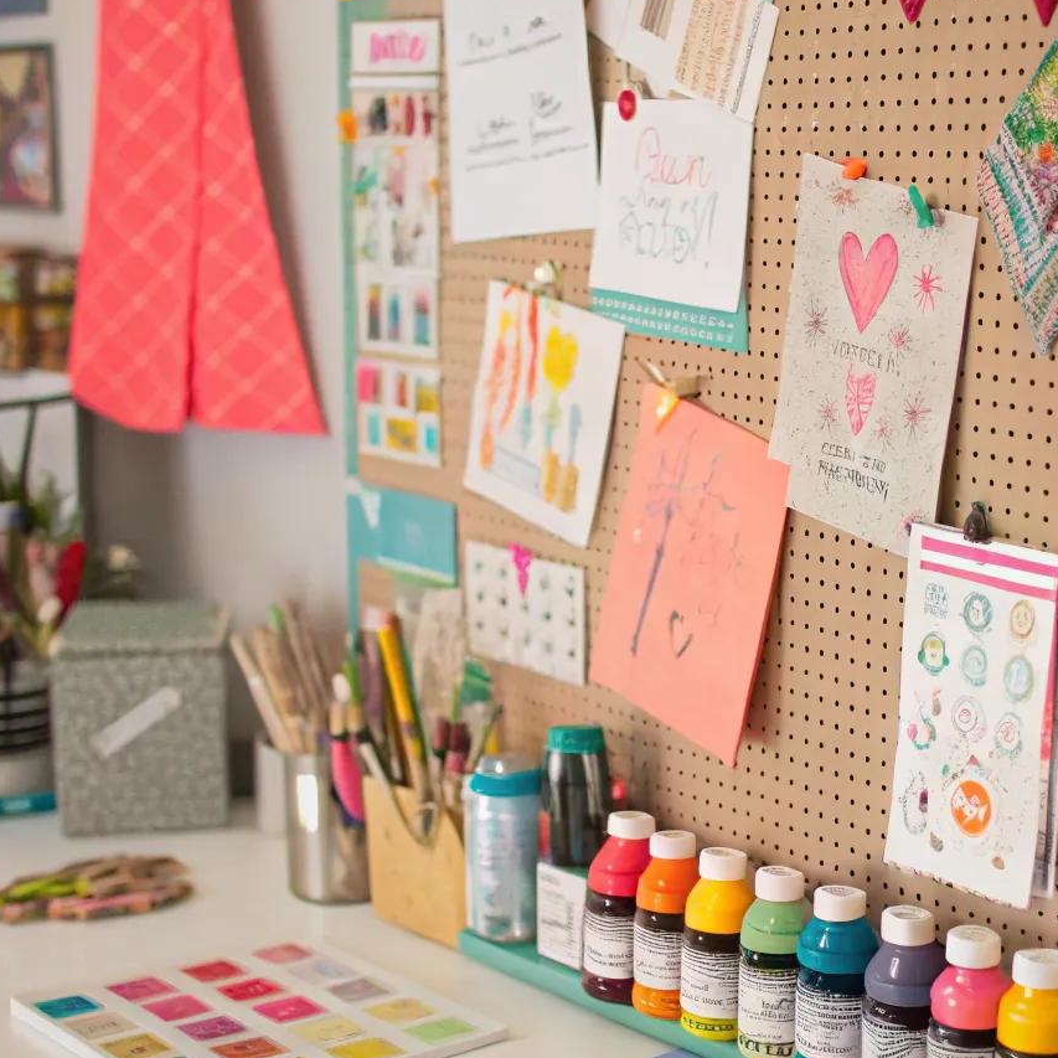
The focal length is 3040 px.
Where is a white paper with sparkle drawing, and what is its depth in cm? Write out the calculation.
Position in the image: (868, 355)
Endpoints: (863, 537), (876, 184)
Apparent size = √((876 - 863)² + (537 - 184)²) = 353 px
Actual size ≈ 17.3 cm
Depth = focal length · actual size / apparent size = 3040 · 17.3 / 353 = 149.0 cm
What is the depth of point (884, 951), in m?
1.444
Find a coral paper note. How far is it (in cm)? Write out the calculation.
Position in the image: (691, 572)
Endpoints: (684, 732), (702, 408)
Apparent size = √((702 - 684)² + (732 - 408)²) = 324 px
Actual size ≈ 17.0 cm
Depth = focal length · actual size / apparent size = 3040 · 17.0 / 324 = 159.5 cm
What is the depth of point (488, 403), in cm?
175.2
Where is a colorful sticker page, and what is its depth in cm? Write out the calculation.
Position in the image: (251, 1027)
Endpoints: (19, 1020), (499, 1023)
Apparent size = √((499 - 19)² + (1023 - 1020)²) = 480 px
Actual size ≈ 25.2 cm
Depth = focal length · actual size / apparent size = 3040 · 25.2 / 480 = 159.6 cm
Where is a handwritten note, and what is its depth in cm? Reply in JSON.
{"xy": [514, 25], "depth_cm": 168.8}
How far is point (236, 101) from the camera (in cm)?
199.6
